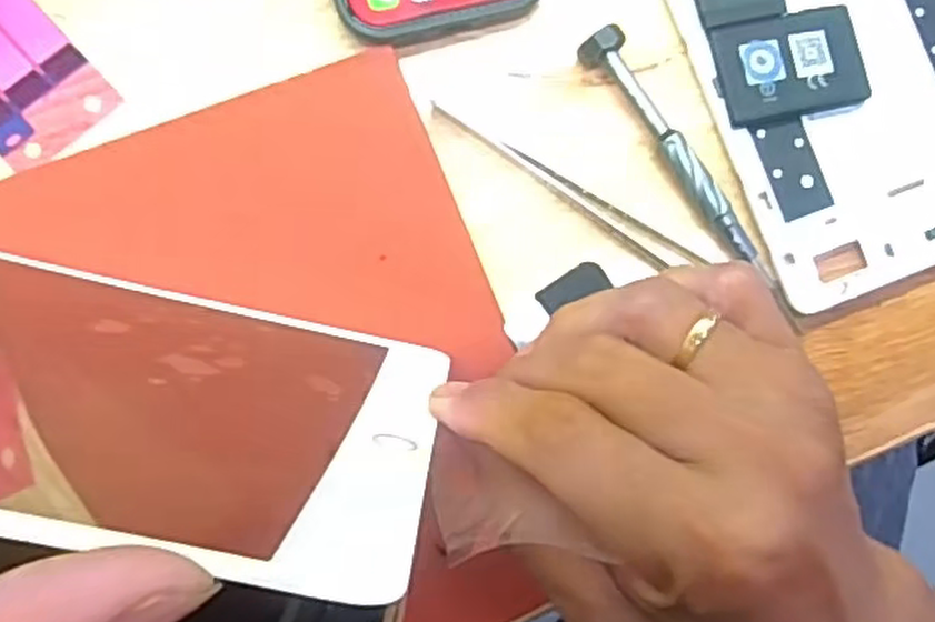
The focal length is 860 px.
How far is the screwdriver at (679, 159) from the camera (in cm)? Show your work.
Edges: (596, 30), (740, 261)
Actual size parallel to the image plane: about 9.8 cm
Size in pixels = sqrt((740 - 596)^2 + (261 - 30)^2) = 272 px
Distance from the camera = focal length * actual size / size in pixels = 860 * 9.8 / 272 = 31.0 cm
